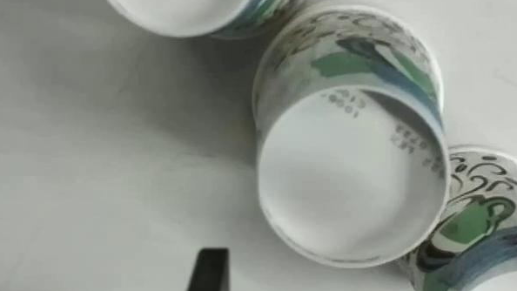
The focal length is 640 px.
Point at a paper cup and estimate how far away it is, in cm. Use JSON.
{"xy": [345, 94], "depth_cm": 21.1}
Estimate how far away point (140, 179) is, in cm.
35.5
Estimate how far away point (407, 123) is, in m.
0.212
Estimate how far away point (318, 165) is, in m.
0.220
